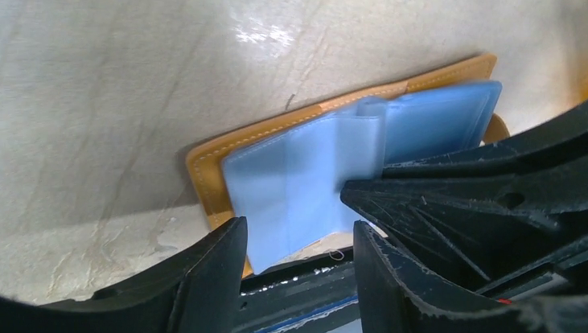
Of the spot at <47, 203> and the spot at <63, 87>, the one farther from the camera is the spot at <47, 203>.
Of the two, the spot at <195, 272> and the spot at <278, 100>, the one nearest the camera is the spot at <195, 272>.
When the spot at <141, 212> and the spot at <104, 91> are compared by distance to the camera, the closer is the spot at <104, 91>.
